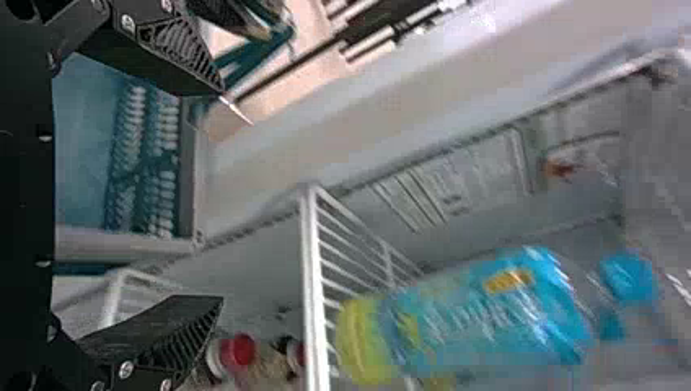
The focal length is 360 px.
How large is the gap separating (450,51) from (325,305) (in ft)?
0.687

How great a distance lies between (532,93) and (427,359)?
0.212 meters

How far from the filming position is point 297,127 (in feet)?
0.950

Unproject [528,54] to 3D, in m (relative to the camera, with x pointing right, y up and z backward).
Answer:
(0.123, 0.097, -0.244)

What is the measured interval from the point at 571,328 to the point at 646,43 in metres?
0.202

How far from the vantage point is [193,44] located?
14.2 cm

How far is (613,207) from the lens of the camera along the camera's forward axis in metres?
0.455

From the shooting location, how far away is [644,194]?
36.2 cm

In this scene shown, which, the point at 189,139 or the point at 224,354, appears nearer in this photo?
the point at 189,139

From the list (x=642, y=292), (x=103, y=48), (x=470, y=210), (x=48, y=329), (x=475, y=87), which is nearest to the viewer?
(x=48, y=329)

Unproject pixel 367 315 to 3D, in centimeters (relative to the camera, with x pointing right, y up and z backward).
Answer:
(1.2, -8.9, -25.9)

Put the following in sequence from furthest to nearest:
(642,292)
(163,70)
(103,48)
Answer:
(642,292) > (163,70) > (103,48)

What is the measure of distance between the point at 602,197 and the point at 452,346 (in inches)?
12.92

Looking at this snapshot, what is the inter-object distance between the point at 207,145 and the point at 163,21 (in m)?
0.221

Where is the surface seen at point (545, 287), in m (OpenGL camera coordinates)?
(0.117, -0.056, -0.211)

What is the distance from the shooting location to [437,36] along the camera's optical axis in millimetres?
246

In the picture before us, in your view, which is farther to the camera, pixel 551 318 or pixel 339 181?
pixel 339 181

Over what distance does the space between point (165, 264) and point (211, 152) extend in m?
0.207

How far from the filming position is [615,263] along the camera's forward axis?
0.699 feet

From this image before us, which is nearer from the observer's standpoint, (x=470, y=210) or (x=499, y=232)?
(x=470, y=210)

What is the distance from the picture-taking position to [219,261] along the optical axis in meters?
0.460

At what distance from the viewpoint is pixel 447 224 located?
44.4 cm

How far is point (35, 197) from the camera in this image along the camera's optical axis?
0.254 ft
